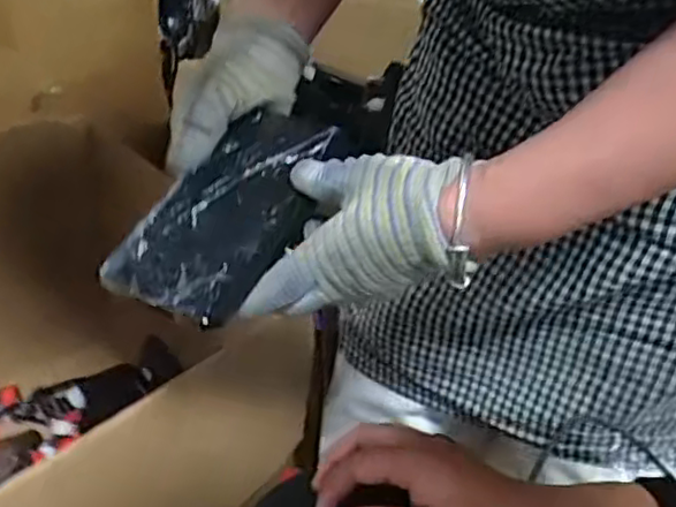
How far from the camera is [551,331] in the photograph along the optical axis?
0.619 metres

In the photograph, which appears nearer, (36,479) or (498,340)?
(36,479)

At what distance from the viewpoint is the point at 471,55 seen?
1.908ft

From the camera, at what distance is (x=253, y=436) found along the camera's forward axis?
761mm

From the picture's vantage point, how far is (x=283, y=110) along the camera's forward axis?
536mm

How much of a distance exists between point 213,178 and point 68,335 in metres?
0.697

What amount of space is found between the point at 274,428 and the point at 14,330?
474mm

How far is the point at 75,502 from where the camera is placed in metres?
0.613

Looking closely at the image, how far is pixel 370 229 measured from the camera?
0.411m

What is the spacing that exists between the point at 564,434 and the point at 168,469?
352 millimetres

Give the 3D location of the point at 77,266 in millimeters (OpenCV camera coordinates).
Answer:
(-355, 18, 1038)

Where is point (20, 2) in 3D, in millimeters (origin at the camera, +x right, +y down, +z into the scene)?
(-507, -399, 1204)

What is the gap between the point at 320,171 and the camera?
1.479 feet

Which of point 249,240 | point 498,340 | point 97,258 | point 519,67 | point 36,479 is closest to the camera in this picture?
point 249,240

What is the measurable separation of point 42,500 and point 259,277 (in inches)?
11.52

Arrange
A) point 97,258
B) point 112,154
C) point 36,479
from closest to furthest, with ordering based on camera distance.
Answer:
1. point 36,479
2. point 112,154
3. point 97,258

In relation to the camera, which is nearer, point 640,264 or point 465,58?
point 640,264

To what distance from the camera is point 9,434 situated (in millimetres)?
1028

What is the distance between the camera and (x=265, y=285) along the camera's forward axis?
0.434 meters

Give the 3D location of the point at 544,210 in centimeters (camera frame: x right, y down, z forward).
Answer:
(10.6, -2.2, 39.0)

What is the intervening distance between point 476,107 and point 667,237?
0.169 meters

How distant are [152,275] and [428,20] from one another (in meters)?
0.323

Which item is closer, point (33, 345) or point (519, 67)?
point (519, 67)
